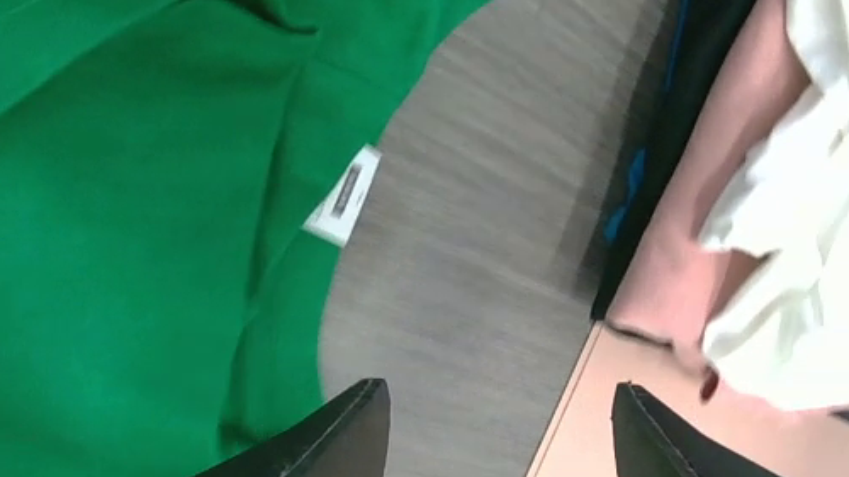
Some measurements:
[INFO] TCP to the green t-shirt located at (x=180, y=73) along tool axis (metres): 0.073
[INFO] the green t-shirt horizontal offset from tool tip (metres): left 0.081
